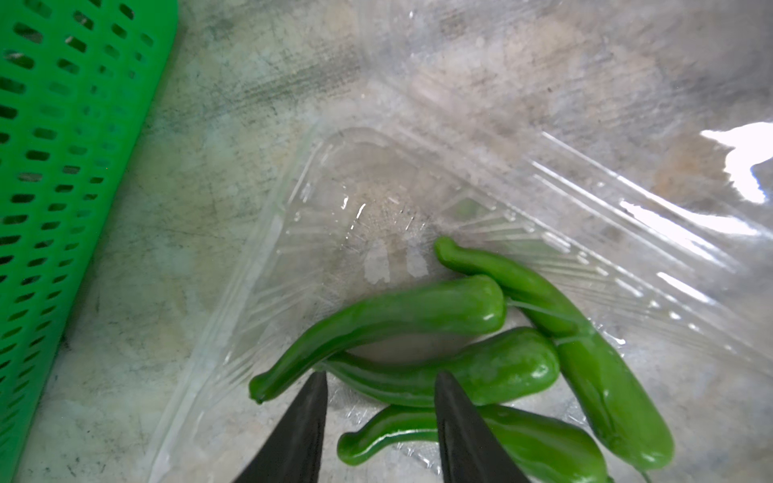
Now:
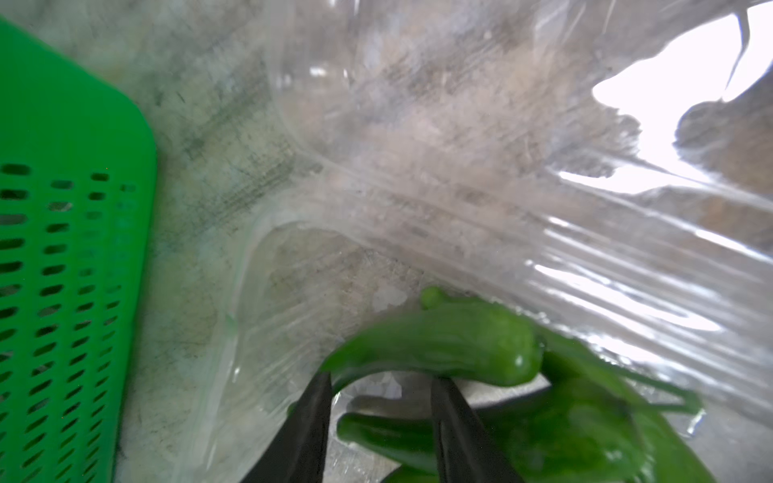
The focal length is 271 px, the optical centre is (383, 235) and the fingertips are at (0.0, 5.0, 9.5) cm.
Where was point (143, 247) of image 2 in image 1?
[144, 115]
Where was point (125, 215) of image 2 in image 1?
[138, 67]
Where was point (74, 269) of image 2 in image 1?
[78, 102]
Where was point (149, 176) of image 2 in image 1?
[167, 42]
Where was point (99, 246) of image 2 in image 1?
[107, 88]
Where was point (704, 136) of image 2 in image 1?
[666, 124]
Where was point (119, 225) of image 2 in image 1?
[131, 75]
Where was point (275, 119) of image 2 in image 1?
[317, 20]
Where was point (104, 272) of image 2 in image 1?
[105, 122]
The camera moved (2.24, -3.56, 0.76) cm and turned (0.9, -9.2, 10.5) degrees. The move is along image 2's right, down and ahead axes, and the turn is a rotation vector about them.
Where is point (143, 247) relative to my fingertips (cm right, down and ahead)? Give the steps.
Match in image 1: (144, 115)
Lens distortion: small, but non-square pixels can throw off triangulation
Depth ~ 13.5 cm
Right of the camera = (x - centre x) * depth / focal length = (143 - 383) * 13.5 / 271 = -12.0 cm
Down from the camera = (y - centre y) * depth / focal length = (247 - 235) * 13.5 / 271 = 0.6 cm
Offset = (right, down, depth) - fingertips = (-12.0, 0.6, 13.5) - (0.0, 5.0, 9.5) = (-12.0, -4.4, 4.0) cm
If I closed now, would that point be between the fingertips? no
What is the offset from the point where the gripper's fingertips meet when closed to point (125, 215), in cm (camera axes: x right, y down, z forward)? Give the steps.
Match in image 1: (138, 67)
Lens distortion: small, but non-square pixels can throw off triangulation
Depth ~ 12.2 cm
Right of the camera = (x - centre x) * depth / focal length = (125 - 383) * 12.2 / 271 = -11.6 cm
Down from the camera = (y - centre y) * depth / focal length = (215 - 235) * 12.2 / 271 = -0.9 cm
Offset = (right, down, depth) - fingertips = (-11.6, -0.9, 12.2) - (0.0, 5.0, 9.5) = (-11.6, -5.9, 2.7) cm
If I closed now, would that point be between the fingertips? no
